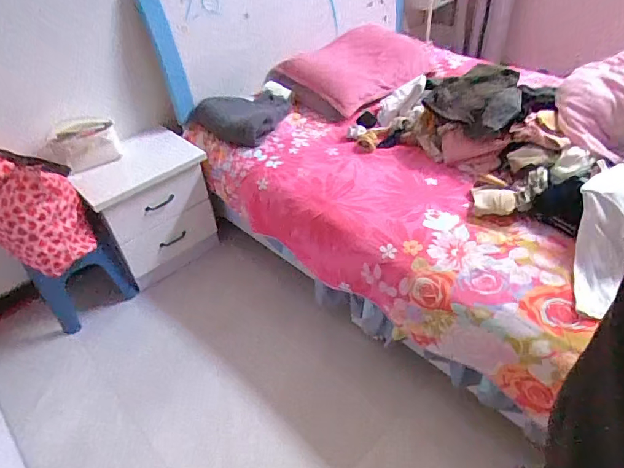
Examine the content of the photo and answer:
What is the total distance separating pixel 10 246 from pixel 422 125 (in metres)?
1.399

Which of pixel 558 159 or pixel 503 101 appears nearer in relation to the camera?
pixel 558 159

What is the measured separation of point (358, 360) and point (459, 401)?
0.318m

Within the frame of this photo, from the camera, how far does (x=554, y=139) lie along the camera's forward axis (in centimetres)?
131.3

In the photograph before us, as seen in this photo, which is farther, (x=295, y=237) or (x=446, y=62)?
(x=446, y=62)

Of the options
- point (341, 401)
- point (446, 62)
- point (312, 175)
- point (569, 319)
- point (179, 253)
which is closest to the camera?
point (569, 319)

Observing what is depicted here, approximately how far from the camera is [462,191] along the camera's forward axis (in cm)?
139.7

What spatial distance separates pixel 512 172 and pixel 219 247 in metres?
1.169

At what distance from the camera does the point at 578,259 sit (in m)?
1.122

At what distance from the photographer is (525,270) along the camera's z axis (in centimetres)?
114.7

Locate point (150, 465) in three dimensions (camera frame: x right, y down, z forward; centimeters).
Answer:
(-47.1, 67.5, 127.7)

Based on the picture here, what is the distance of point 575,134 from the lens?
1.286 metres

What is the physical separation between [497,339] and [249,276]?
1.181m

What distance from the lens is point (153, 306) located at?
178.9cm

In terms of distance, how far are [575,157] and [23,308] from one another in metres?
1.962

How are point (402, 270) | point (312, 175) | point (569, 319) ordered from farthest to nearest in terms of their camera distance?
1. point (312, 175)
2. point (402, 270)
3. point (569, 319)

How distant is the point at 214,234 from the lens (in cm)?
183.9

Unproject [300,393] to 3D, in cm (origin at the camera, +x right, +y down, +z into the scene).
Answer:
(-3.7, 50.4, 138.8)

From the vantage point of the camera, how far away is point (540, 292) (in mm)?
1101

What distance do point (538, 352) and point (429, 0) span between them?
187.1 centimetres

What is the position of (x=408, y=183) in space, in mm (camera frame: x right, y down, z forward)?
(321, -168, 1477)

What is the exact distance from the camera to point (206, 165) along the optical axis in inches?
64.20
